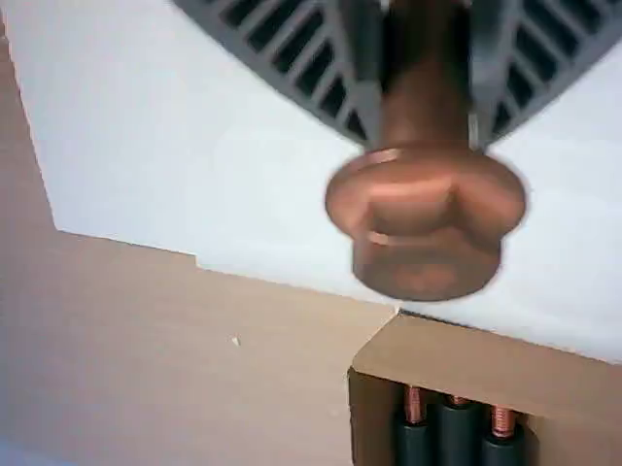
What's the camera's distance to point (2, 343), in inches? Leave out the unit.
10.3

